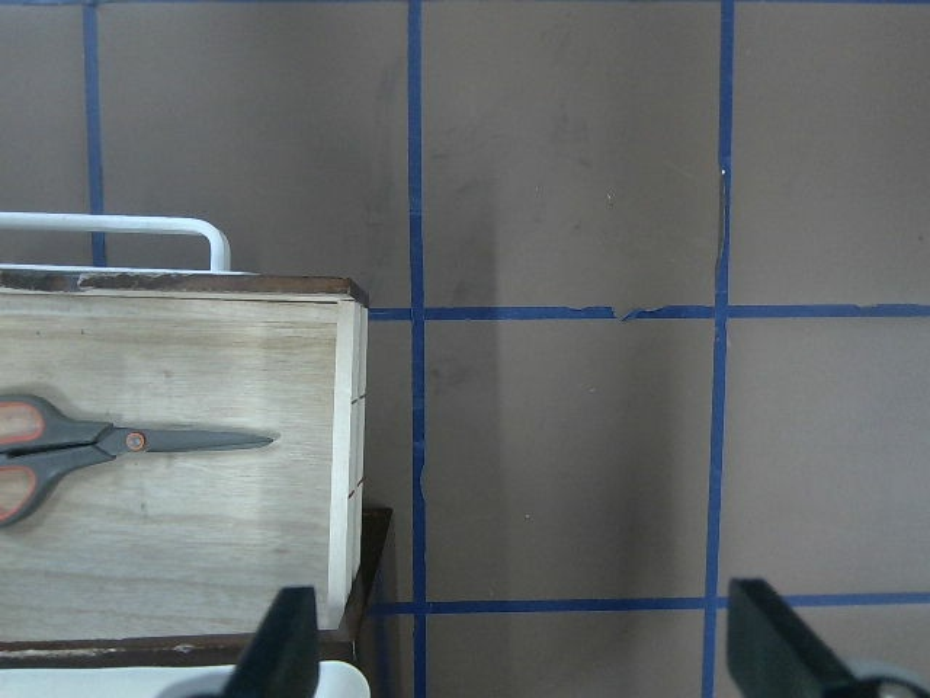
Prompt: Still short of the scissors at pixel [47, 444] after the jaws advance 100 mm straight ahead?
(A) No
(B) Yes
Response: (B) Yes

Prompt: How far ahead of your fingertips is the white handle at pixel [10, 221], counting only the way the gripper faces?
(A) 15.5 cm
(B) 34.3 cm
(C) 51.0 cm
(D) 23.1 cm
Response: (D) 23.1 cm

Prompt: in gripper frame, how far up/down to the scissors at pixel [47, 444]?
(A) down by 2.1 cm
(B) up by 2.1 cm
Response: (A) down by 2.1 cm

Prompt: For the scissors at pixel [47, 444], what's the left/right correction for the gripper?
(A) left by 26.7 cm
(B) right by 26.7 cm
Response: (A) left by 26.7 cm

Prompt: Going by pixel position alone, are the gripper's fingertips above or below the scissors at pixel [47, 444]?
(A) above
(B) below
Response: (B) below

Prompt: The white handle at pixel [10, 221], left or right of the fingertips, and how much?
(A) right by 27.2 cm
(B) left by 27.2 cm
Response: (B) left by 27.2 cm

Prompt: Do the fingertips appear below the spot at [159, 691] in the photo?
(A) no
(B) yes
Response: (A) no

